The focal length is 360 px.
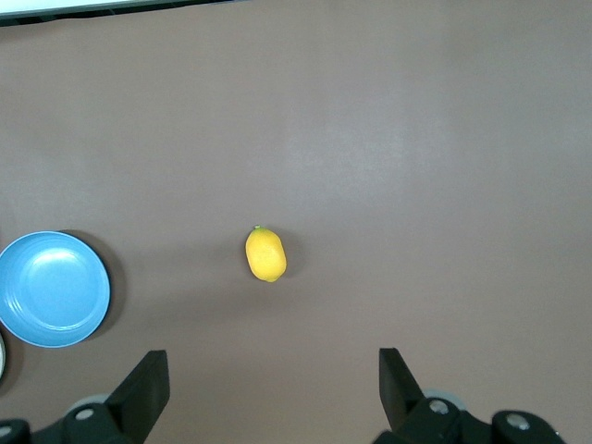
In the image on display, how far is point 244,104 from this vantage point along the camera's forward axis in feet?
1.942

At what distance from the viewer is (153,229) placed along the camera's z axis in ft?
1.996

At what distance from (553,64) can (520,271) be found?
0.348 m

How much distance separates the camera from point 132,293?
616mm

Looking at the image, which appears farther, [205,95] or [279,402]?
[279,402]

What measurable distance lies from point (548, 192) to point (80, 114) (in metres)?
0.799

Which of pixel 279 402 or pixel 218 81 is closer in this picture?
pixel 218 81

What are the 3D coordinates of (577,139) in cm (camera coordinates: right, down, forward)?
(46.7, -14.1, 59.2)

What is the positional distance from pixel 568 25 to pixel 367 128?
1.193 ft

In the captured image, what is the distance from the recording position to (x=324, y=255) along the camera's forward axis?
0.610 m

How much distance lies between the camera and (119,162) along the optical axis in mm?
600

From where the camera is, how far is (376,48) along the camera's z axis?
583 millimetres

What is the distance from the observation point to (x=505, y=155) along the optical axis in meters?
0.595

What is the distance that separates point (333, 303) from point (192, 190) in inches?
12.12

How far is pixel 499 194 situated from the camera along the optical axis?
0.600m

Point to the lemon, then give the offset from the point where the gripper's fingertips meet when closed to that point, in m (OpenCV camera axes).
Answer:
(265, 255), offset (-0.039, -0.010, 0.390)

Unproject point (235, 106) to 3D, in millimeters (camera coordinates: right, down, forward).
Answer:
(-104, -193, 592)

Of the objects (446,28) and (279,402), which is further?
(279,402)
